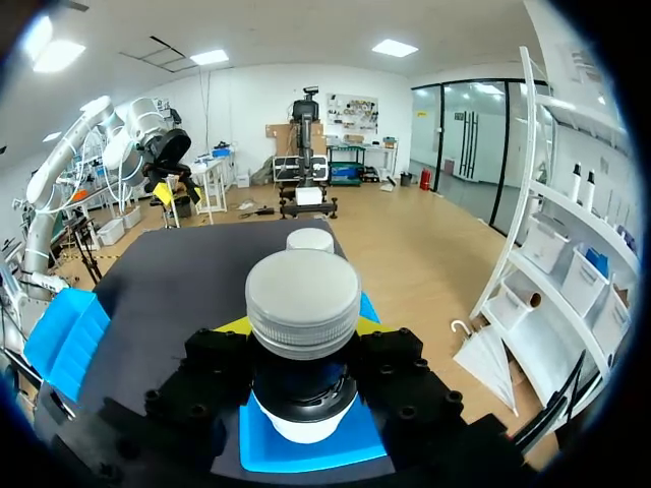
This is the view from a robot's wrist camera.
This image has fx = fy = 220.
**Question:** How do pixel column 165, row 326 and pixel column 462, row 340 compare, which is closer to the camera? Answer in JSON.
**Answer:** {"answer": "pixel column 165, row 326"}

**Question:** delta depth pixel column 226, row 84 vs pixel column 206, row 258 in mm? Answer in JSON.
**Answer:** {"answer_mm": 2658}

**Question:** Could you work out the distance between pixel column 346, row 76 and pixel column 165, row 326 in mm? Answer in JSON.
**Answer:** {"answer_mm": 4728}

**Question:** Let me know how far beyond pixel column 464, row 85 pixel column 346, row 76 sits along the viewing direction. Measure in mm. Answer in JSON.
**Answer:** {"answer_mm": 1156}

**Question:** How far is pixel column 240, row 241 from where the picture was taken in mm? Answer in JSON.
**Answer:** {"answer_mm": 574}

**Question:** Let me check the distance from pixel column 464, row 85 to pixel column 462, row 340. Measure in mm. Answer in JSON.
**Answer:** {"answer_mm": 3836}

